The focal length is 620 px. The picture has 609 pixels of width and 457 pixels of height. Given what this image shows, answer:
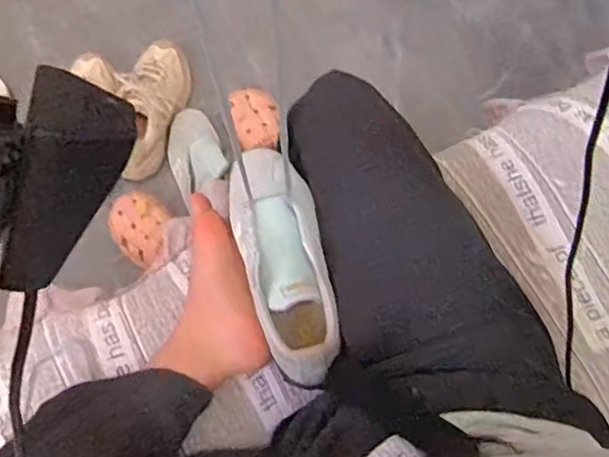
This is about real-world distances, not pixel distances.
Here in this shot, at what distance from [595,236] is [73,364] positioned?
58.2 centimetres

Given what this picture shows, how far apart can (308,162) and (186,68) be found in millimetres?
557

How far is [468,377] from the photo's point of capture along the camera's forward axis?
566mm

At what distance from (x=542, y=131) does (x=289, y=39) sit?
65.0cm

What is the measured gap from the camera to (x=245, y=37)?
4.086 ft

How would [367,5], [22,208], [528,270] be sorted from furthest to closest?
[367,5] → [528,270] → [22,208]

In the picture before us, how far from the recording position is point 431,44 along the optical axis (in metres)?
1.182

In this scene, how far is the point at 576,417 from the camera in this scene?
1.831 feet

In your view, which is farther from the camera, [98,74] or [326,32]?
[326,32]

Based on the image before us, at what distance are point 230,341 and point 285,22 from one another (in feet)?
2.668

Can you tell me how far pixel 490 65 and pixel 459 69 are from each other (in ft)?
0.188

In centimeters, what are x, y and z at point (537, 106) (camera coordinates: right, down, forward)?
(29.1, -15.2, 77.3)

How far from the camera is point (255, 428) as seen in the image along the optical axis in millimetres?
656

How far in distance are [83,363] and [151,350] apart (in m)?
0.071

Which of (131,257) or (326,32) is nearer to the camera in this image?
(131,257)

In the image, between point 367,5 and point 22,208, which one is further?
point 367,5

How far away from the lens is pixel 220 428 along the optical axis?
651 millimetres

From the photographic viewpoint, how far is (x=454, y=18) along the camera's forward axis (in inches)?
45.95

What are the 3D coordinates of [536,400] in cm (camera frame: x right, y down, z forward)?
(20.9, 15.5, 55.8)

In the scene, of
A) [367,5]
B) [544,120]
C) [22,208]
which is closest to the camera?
[22,208]

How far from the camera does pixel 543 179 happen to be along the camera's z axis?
0.700m

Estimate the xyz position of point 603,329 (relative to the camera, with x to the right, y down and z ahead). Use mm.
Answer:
(323, 109, 668)

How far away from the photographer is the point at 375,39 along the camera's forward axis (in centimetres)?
120.9
